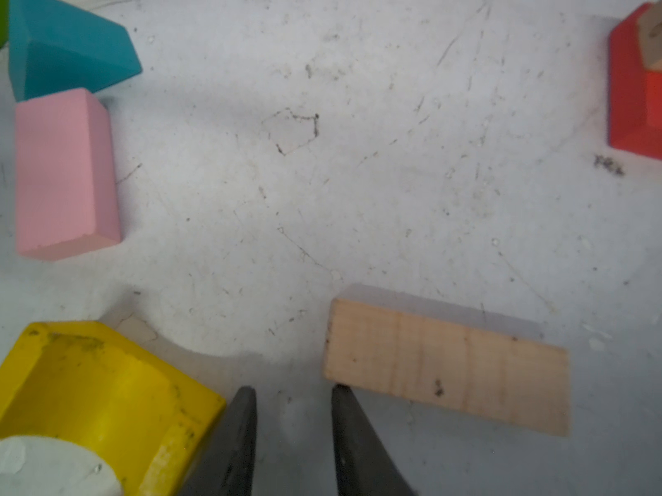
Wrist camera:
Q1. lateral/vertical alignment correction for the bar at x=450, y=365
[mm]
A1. right 51 and up 15

